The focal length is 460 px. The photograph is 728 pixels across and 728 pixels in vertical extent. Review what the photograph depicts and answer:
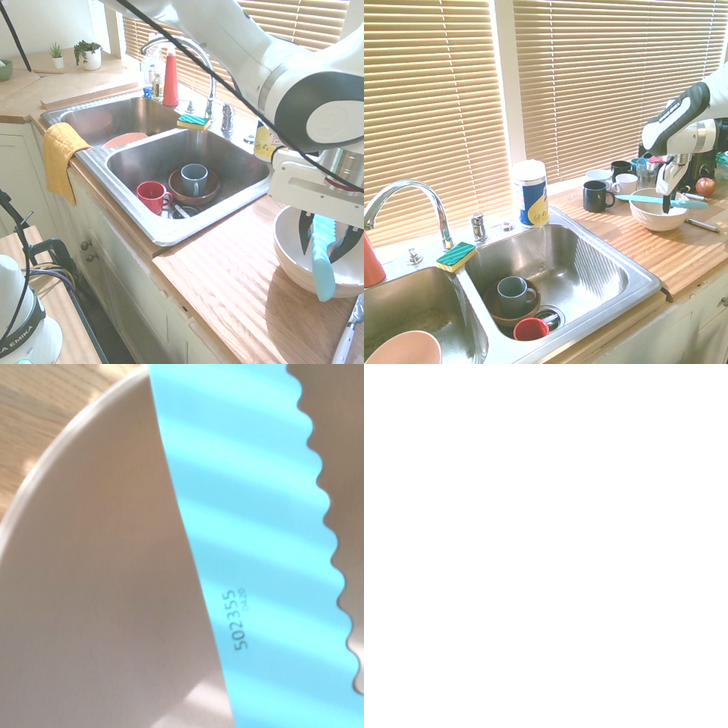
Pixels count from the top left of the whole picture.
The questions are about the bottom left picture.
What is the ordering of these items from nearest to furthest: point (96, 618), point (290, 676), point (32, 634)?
point (290, 676), point (32, 634), point (96, 618)

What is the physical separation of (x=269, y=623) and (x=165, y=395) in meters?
0.06

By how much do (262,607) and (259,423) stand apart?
4.5 cm

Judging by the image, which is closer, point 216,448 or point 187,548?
point 216,448

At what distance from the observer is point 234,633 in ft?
0.37

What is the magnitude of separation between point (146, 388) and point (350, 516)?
11.3cm

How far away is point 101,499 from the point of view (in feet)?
0.49

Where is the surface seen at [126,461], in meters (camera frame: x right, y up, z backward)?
(-0.018, 0.027, -0.145)

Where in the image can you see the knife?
(253, 553)

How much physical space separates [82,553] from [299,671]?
0.270ft

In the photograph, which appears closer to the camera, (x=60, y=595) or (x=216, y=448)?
(x=216, y=448)

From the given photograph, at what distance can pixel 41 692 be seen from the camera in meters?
0.14

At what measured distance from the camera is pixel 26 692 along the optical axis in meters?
0.14

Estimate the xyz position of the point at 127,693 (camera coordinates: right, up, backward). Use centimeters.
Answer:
(-2.2, -5.9, -18.5)

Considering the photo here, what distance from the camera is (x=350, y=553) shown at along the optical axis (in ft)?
0.66

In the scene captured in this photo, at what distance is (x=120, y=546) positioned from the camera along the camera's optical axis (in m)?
0.17

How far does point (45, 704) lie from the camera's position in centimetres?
14.6

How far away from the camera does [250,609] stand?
113 millimetres

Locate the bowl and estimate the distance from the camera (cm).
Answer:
(79, 592), 16.3 cm
